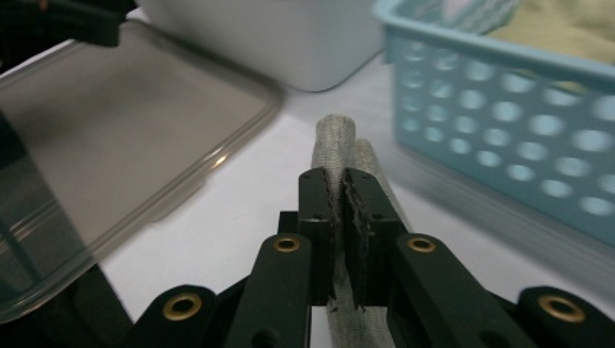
**Question:** What distance separates pixel (93, 74) from the camera?
A. 17.5 cm B. 33.3 cm
**Answer:** B. 33.3 cm

**Question:** How far into the scene is pixel (345, 315), counting from the camera?
A. 18.1 cm B. 8.9 cm
**Answer:** B. 8.9 cm

**Question:** Do you think pixel (544, 328) or pixel (154, 202) is closer to the camera?
A. pixel (154, 202) B. pixel (544, 328)
**Answer:** B. pixel (544, 328)

**Question:** How far into the scene is pixel (473, 213), counting from the camera?
A. 16.2 cm B. 30.5 cm C. 57.5 cm D. 8.6 cm
**Answer:** A. 16.2 cm

**Question:** Taking pixel (518, 139) as the reference, how far behind it is pixel (393, 150) in depth?
A. 3.9 cm B. 6.3 cm
**Answer:** B. 6.3 cm

